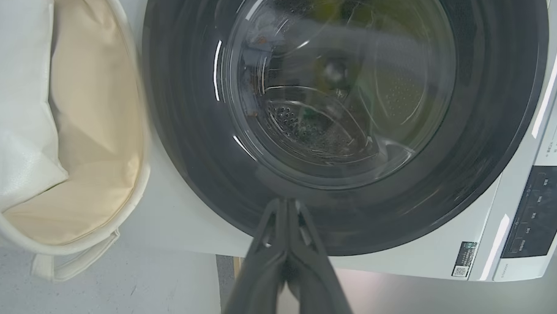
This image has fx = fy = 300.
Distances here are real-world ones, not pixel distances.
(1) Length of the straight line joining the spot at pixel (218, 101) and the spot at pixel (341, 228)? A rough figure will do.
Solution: ~243 millimetres
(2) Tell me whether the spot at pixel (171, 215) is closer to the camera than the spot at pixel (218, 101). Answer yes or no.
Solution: no
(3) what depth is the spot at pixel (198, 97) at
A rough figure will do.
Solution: ~403 millimetres
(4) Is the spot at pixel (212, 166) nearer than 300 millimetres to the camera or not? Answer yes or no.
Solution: no
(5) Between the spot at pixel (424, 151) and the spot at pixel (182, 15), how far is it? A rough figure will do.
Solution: ~342 millimetres
